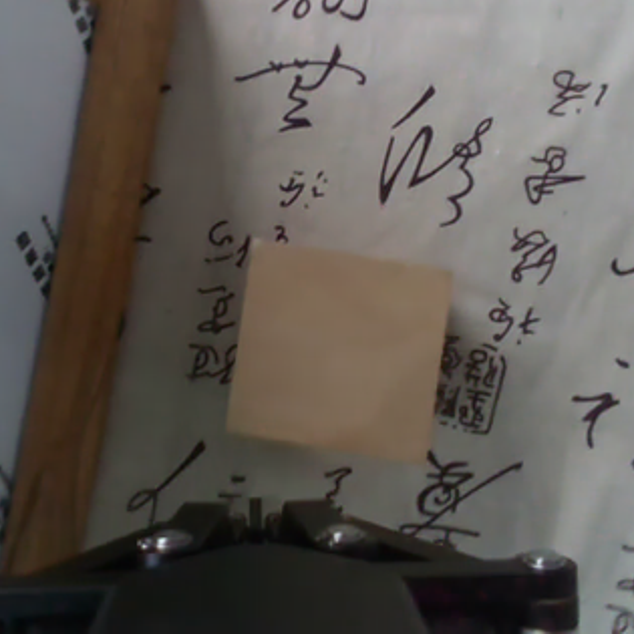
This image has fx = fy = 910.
Find the true width of the small tan wooden block.
(a) 13.1 centimetres
(b) 6.3 centimetres
(c) 27.4 centimetres
b

